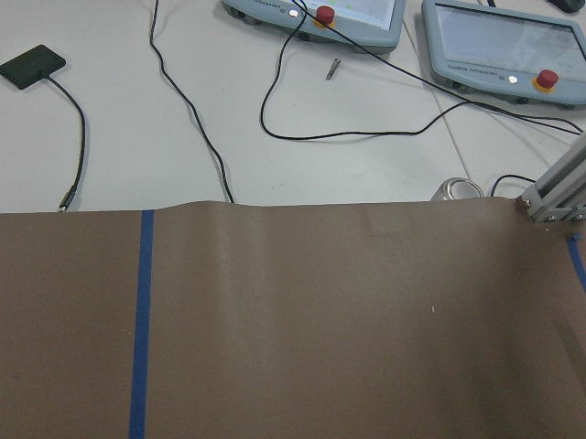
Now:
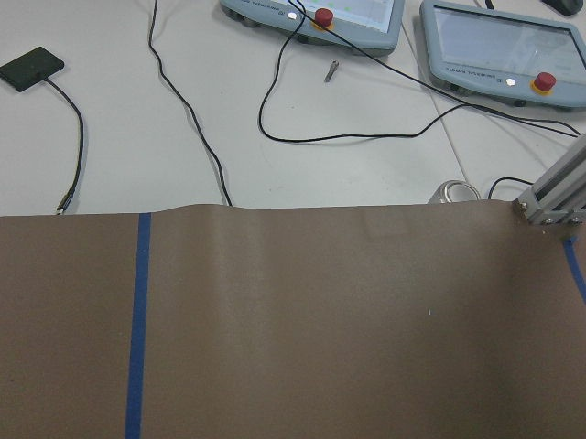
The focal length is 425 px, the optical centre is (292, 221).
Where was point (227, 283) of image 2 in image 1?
[230, 281]
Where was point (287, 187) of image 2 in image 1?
[290, 185]
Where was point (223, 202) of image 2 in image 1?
[226, 199]
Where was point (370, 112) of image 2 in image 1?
[372, 109]
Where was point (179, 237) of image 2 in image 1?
[182, 234]
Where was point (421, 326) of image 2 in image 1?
[425, 323]
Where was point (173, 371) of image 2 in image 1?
[177, 369]
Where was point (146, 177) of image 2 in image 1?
[148, 175]
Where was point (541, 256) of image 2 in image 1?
[544, 253]
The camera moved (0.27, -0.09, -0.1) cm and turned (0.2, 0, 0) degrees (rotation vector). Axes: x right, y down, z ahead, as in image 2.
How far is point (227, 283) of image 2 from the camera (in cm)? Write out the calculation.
Same point in image 1: (230, 281)
Lens distortion: small
Without the rotation = (230, 281) rotated by (-0.2, 0, 0) degrees = (230, 283)
Parallax in x = 230 - 227 = 3 px, too small to triangulate
Depth ≈ 36.1 cm
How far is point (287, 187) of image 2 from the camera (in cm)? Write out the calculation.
Same point in image 1: (290, 185)
Lens distortion: small
Without the rotation = (290, 185) rotated by (-0.2, 0, 0) degrees = (290, 186)
Parallax in x = 290 - 287 = 3 px, too small to triangulate
Depth ≈ 55.8 cm
